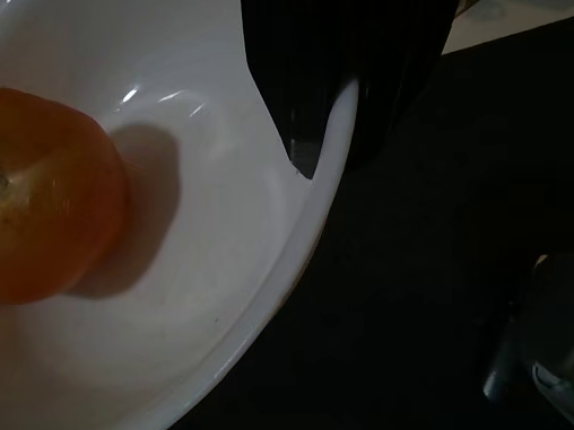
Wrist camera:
true distance the tomato @ (20, 196) to point (503, 106) (m): 0.559
camera depth of point (503, 106) (m): 0.552
depth margin the tomato @ (20, 196) over point (154, 415) (m): 0.052
distance between point (154, 415) and point (197, 315) (m): 0.048
